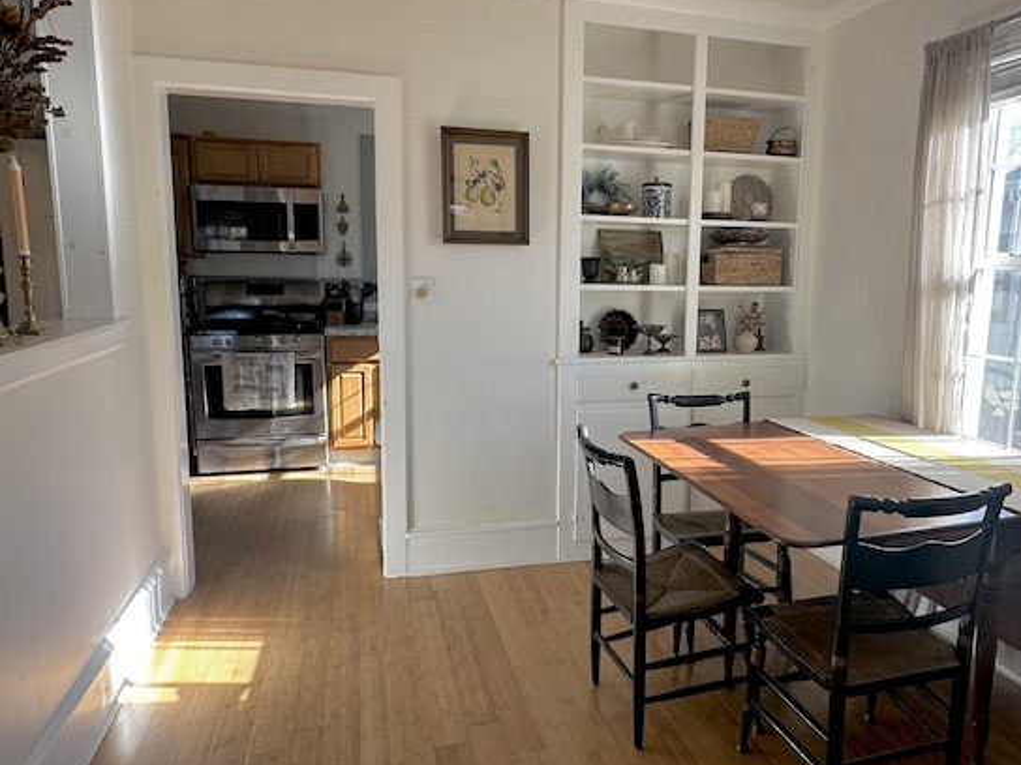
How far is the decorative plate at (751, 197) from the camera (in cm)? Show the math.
Endpoints: (751, 174), (751, 219)
Real span ≈ 22.8 cm
Apparent span = 219 − 174 = 45 px
Focal length ≈ 790 px
Depth = focal length × real span / apparent span = 790 × 22.8 / 45 = 400.3 cm
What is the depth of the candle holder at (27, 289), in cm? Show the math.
Endpoints: (29, 255), (29, 335)
Real span ≈ 20.6 cm
Apparent span = 335 − 255 = 80 px
Depth = focal length × real span / apparent span = 790 × 20.6 / 80 = 203.4 cm
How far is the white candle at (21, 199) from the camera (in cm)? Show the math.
Endpoints: (14, 154), (24, 257)
Real span ≈ 25.6 cm
Apparent span = √((24 − 14)² + (257 − 154)²) = 103 px
Depth = focal length × real span / apparent span = 790 × 25.6 / 103 = 196.3 cm
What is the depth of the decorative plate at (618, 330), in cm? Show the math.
Endpoints: (621, 309), (621, 353)
Real span ≈ 20.8 cm
Apparent span = 353 − 309 = 44 px
Depth = focal length × real span / apparent span = 790 × 20.8 / 44 = 373.5 cm
